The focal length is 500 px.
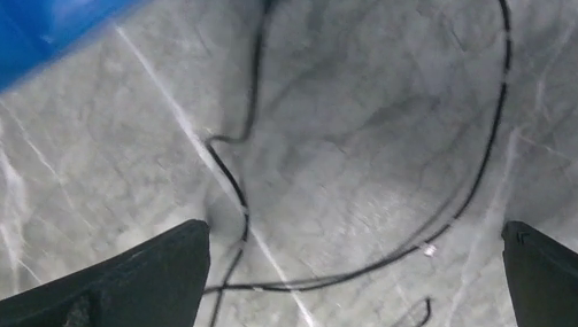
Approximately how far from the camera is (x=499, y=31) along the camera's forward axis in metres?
0.117

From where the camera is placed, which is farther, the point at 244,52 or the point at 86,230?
the point at 86,230

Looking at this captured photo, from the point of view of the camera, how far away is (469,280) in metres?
0.154

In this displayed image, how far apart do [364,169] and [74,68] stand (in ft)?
0.271

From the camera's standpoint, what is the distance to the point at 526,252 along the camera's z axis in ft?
0.381

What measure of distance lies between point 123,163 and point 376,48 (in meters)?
0.082

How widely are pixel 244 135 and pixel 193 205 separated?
3.0 centimetres

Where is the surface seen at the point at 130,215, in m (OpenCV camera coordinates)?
(-0.048, 0.016, 0.164)

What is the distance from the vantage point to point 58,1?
7.5 centimetres

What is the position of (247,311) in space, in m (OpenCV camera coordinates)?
(-0.014, 0.051, 0.176)

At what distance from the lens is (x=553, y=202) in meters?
0.135

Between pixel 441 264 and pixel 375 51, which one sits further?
pixel 441 264

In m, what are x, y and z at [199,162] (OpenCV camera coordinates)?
(-0.025, 0.000, 0.151)

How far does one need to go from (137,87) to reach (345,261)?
0.080 metres

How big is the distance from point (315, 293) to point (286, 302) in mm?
11

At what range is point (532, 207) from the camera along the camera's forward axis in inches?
5.41

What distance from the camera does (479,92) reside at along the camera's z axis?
125 mm

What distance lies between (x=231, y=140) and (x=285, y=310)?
65 millimetres

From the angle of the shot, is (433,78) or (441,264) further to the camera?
(441,264)

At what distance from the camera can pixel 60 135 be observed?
155mm

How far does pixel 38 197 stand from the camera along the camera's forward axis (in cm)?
16.8
